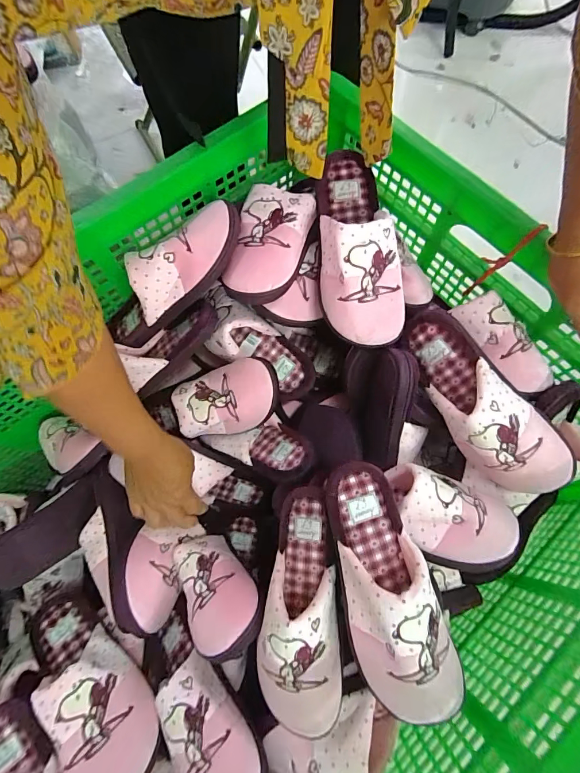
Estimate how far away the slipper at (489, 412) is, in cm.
45.6
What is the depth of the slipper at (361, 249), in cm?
46.4
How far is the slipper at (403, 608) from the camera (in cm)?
37.0
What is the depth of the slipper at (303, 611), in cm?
41.2
